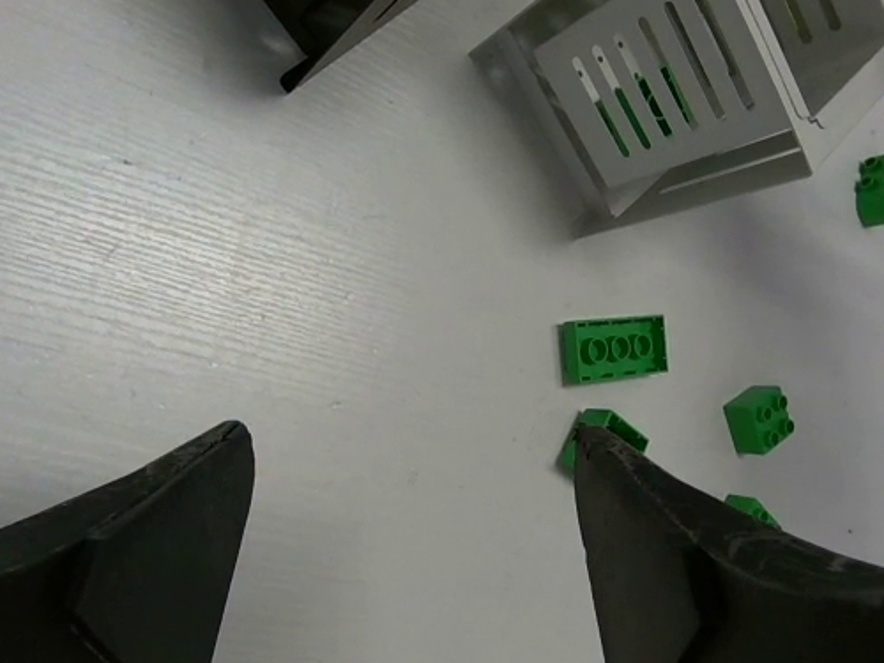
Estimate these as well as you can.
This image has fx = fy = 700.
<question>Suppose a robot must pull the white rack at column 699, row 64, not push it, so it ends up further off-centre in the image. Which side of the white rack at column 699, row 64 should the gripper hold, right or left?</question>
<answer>right</answer>
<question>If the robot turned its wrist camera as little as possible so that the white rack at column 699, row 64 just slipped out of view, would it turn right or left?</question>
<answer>left</answer>
